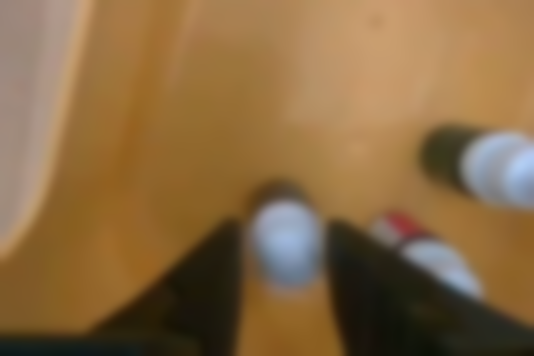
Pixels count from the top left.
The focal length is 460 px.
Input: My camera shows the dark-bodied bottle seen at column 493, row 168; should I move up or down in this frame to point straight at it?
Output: It has to go up to point at the dark-bodied bottle seen at column 493, row 168.
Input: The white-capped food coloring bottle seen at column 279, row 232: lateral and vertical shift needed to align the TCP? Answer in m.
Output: Adjust 0.001 metres left and 0.008 metres up.
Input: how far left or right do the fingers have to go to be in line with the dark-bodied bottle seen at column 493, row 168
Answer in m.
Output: 0.048 metres right, more or less.
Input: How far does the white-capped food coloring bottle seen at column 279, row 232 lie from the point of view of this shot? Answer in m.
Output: Around 0.101 metres.
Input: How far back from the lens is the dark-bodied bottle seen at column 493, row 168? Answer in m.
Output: Depth: 0.105 metres.
